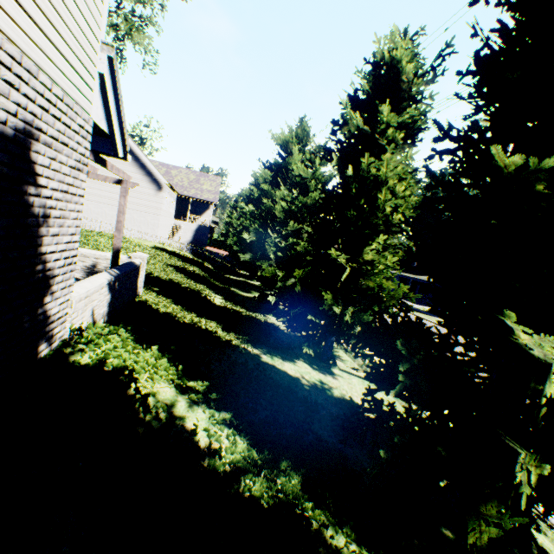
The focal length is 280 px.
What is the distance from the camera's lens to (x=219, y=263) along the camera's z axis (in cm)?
2739

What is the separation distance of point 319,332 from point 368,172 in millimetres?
5336

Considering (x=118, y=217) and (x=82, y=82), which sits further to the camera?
(x=118, y=217)

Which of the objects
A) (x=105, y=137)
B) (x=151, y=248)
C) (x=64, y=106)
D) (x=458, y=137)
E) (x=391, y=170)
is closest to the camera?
(x=64, y=106)

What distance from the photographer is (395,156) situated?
7898mm

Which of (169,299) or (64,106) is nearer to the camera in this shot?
(64,106)

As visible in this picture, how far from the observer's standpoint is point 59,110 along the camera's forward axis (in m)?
3.30

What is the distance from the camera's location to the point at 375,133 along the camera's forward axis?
26.8ft

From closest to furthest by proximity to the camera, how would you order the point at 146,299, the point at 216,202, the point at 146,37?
the point at 146,299 < the point at 146,37 < the point at 216,202

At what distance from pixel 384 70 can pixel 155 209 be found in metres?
25.3

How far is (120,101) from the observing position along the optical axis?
15.0 ft

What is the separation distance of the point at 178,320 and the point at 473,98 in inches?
336

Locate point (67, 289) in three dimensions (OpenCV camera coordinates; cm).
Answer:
(-325, 20, 430)

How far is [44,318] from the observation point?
12.4ft

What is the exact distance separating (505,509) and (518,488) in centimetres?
126

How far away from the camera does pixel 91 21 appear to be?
3652 millimetres

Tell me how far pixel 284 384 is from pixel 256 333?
12.2ft

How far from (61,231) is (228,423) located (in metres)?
3.64

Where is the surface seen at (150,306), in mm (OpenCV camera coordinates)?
(-4231, 996, 9242)

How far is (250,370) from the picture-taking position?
6.83 m

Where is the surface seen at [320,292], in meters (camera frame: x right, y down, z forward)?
(1.39, 0.48, 8.82)

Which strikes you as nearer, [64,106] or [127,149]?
[64,106]

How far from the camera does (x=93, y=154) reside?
16.5 feet
